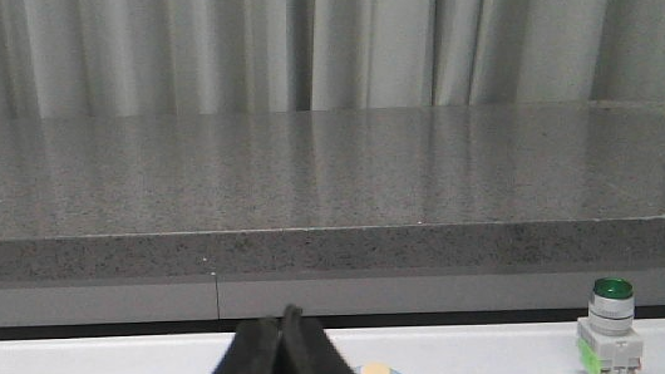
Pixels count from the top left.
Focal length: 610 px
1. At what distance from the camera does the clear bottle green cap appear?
approximately 425 mm
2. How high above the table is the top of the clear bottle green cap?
approximately 82 mm
